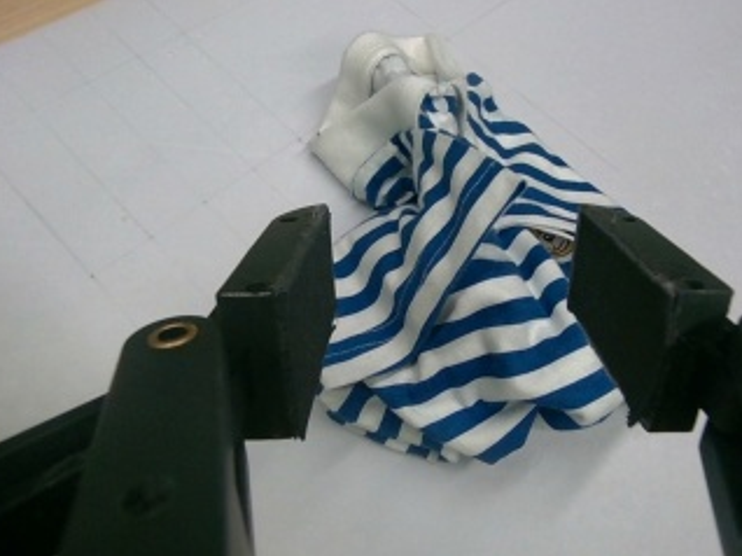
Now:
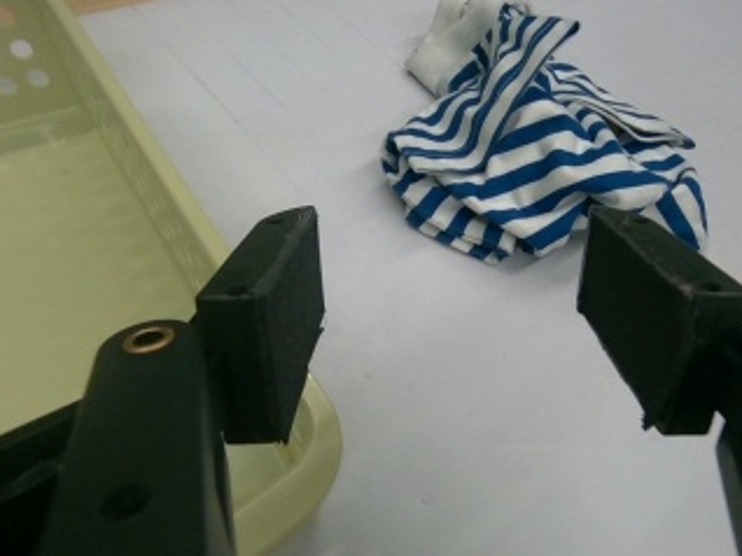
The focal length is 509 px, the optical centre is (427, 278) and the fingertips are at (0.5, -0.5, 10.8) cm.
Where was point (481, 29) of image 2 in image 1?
[400, 117]
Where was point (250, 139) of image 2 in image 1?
[117, 304]
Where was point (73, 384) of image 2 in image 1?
out of view
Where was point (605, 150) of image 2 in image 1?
[567, 345]
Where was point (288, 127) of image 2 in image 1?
[165, 275]
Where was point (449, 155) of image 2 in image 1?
[370, 340]
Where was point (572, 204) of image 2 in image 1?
[525, 410]
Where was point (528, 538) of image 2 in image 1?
out of view
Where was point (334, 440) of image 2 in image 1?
out of view
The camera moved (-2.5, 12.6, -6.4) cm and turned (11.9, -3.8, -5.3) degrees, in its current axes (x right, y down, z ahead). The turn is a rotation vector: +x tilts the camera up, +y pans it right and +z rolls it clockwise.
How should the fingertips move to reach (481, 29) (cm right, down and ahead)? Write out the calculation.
Match in image 1: (400, 117)
Lens distortion: small
Corrected for the turn = (400, 117) rotated by (-11.9, 3.8, 5.3) degrees = (444, 227)
Parallax in y = 227 - 29 = 198 px
Pixels from centre = 227 - 278 = -51 px
Depth = (focal length * move down - pixels from centre * move ahead) / parallax = (509 * 12.6 - (-51) * (-6.4)) / 198 = (6413.4 - 326.4) / 198 = 6087 / 198 = 30.7 cm
Right of the camera ~ 3.3 cm
Down from the camera ~ -15.2 cm
From the fingertips = (right, down, depth) - fingertips = (3.3, -15.2, 30.7) - (0.5, -0.5, 10.8) = (2.8, -14.7, 19.9) cm
Between the fingers? no
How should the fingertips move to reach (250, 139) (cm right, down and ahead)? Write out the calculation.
Match in image 1: (117, 304)
Lens distortion: small
Corrected for the turn = (117, 304) rotated by (-11.9, 3.8, 5.3) degrees = (148, 382)
Parallax in y = 382 - 139 = 243 px
Pixels from centre = 382 - 278 = 104 px
Depth = (focal length * move down - pixels from centre * move ahead) / parallax = (509 * 12.6 - 104 * (-6.4)) / 243 = (6413.4 - (-665.6)) / 243 = 7079 / 243 = 29.1 cm
Right of the camera = (x - centre x) * depth / focal length = (250 - 427) * 29.1 / 509 = -10.1 cm
Down from the camera = (y - centre y) * depth / focal length = (139 - 278) * 29.1 / 509 = -7.9 cm
From the fingertips = (right, down, depth) - fingertips = (-10.1, -7.9, 29.1) - (0.5, -0.5, 10.8) = (-10.6, -7.4, 18.3) cm
Between the fingers? no
